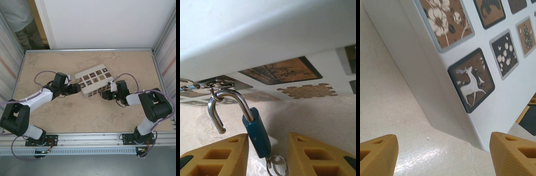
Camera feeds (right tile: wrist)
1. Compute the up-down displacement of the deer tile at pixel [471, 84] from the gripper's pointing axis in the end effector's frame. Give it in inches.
Jog 1.0in up.
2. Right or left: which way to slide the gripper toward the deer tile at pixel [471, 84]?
Right!
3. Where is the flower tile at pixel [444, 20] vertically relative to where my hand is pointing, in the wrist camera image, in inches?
Approximately 2.8in up.
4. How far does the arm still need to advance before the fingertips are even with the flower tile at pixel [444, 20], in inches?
About 1.4in.
